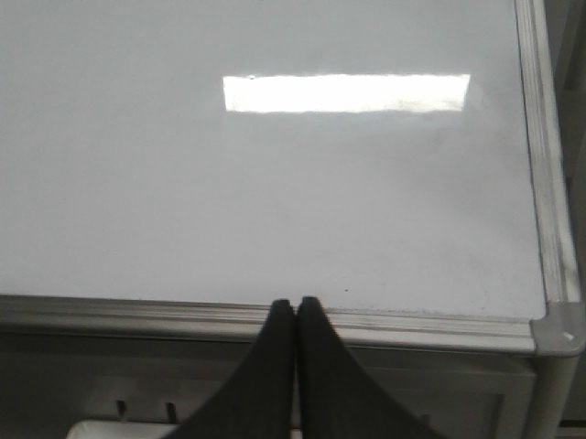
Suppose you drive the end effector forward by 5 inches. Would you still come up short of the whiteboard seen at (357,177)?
Yes
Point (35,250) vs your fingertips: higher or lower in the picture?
Higher
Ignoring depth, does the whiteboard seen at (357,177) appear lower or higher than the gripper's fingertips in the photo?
Higher
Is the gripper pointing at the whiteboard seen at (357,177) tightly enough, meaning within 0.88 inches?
No
